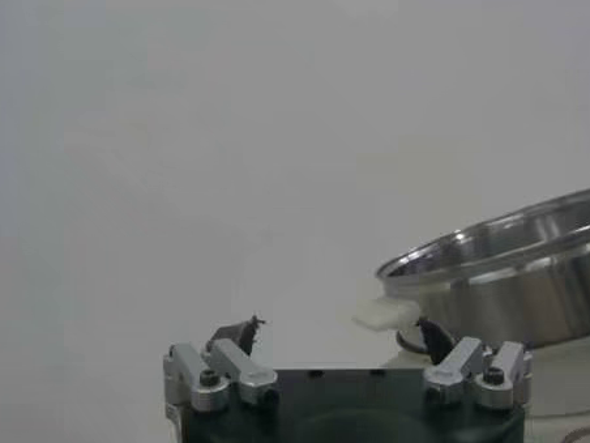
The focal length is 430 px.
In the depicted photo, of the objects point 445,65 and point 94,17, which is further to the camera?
point 445,65

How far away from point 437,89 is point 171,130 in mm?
494

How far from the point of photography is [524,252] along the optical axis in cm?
28.5

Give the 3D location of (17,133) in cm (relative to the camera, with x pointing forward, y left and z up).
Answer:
(69.2, 43.4, 13.7)

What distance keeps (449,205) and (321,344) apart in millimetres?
347

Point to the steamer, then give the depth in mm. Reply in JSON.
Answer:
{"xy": [574, 286], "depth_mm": 277}

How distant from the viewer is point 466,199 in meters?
0.799

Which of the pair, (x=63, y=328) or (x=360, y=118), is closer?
(x=63, y=328)

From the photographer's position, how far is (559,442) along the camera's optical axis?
0.949 feet

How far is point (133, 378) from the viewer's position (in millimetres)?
698

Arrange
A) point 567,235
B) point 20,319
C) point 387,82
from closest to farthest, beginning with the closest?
point 567,235 → point 20,319 → point 387,82

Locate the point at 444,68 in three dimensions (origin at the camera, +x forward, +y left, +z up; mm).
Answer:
(813, -288, 293)

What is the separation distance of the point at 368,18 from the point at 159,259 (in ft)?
1.871

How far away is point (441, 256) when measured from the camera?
1.717 ft

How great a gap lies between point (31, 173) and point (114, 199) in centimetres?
12.9

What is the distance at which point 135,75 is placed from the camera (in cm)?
72.1

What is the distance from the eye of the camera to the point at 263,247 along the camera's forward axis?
0.739 metres

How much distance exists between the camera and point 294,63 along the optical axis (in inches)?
30.10
